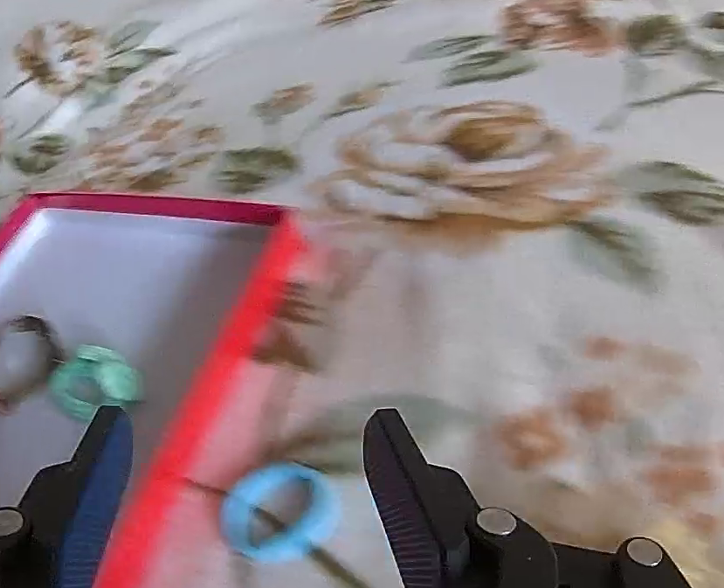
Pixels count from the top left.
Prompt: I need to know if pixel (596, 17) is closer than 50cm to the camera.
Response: Yes.

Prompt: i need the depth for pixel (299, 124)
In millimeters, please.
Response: 330mm.

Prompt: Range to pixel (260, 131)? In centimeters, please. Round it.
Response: 34cm.

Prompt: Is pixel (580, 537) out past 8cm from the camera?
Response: Yes.

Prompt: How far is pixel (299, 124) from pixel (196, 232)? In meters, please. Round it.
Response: 0.10m.

